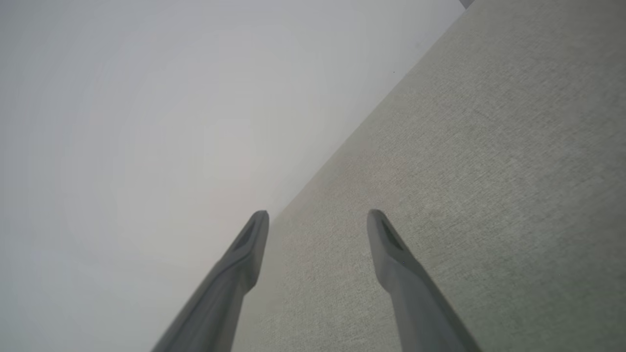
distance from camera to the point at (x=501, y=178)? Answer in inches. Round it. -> approx. 6 in
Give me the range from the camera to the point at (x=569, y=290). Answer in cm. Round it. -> approx. 11 cm
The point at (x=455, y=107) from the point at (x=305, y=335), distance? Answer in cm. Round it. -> approx. 27 cm
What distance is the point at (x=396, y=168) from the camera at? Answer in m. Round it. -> approx. 0.25 m
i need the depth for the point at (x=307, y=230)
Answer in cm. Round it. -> approx. 36 cm
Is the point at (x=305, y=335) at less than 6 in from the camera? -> no
